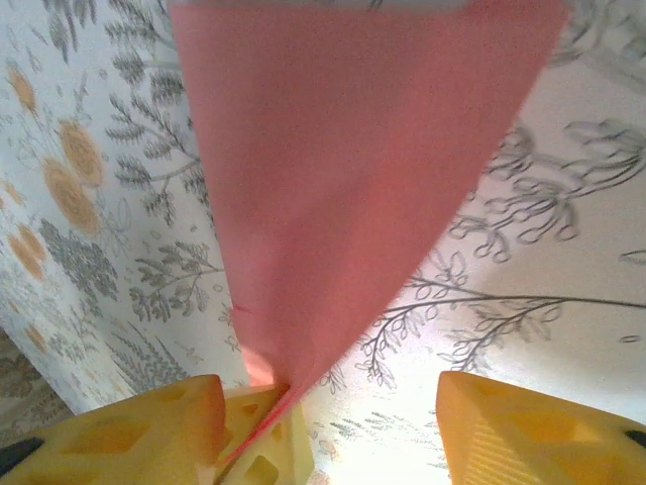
How far is pixel (471, 173) from me, looking through this camera? Reply in plain English. Answer: The estimated depth of pixel (471, 173) from the camera is 8.1 cm.
How far is pixel (528, 440) from me, looking through this camera? Reply in plain English. Answer: The estimated depth of pixel (528, 440) from the camera is 6.1 cm.
How far is pixel (360, 57) from me, looking through this camera? Reply in plain English. Answer: The estimated depth of pixel (360, 57) from the camera is 8.1 cm.
How far is pixel (37, 275) from me, looking through this camera? Reply in plain English. Answer: The estimated depth of pixel (37, 275) from the camera is 30.8 cm.
How far is pixel (190, 49) from me, looking through this camera? Reply in plain English. Answer: The estimated depth of pixel (190, 49) from the camera is 10.5 cm.
How far is pixel (574, 107) from me, looking through this camera? Reply in plain English. Answer: The estimated depth of pixel (574, 107) from the camera is 6.6 cm.
Based on this photo, what's the distance between pixel (574, 107) and pixel (190, 49)? Reply in plain English. Answer: distance from pixel (574, 107) to pixel (190, 49) is roughly 9.3 cm
At what distance from the camera does pixel (289, 227) appear? Reply in plain English. Answer: The distance from the camera to pixel (289, 227) comes out to 11.7 cm.
